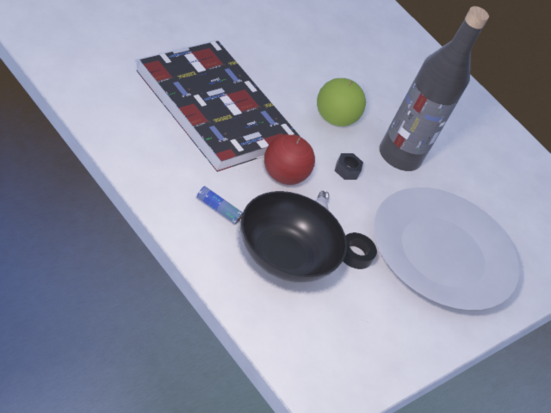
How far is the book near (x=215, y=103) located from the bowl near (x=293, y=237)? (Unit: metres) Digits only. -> 0.26
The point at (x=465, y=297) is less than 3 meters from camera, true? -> Yep.
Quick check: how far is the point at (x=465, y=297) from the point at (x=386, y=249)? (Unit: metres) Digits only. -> 0.13
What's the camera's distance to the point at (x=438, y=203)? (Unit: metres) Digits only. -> 1.82
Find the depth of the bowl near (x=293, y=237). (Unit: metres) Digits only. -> 1.68
